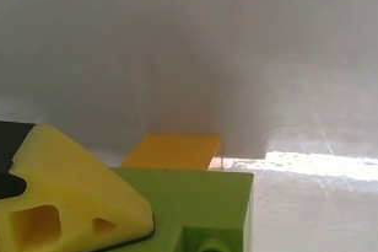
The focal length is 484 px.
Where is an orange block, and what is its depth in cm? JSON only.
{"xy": [174, 150], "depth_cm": 18.9}
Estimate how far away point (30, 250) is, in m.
0.11
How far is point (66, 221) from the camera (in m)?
0.11
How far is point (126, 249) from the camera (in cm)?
11.9
